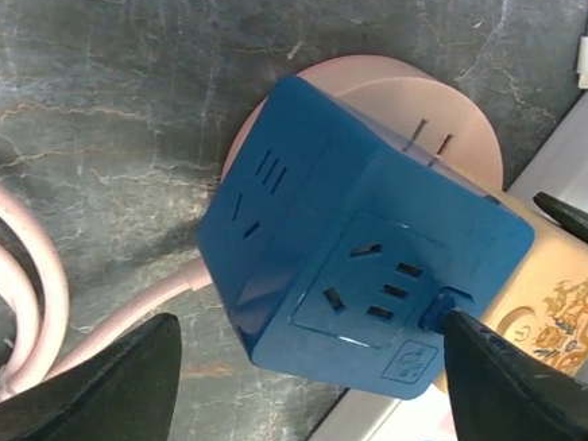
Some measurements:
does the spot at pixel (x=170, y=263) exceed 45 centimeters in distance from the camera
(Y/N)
N
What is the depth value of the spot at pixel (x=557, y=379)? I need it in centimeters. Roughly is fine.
10 centimeters or so.
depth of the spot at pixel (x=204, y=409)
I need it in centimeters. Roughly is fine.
Around 25 centimeters.
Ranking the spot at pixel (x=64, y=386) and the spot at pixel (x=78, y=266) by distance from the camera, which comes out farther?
I think the spot at pixel (x=78, y=266).
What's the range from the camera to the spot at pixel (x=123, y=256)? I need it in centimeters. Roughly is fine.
The camera is 21 centimeters from the spot at pixel (x=123, y=256).
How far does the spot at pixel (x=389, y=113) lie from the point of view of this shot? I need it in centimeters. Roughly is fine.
About 19 centimeters from the camera.
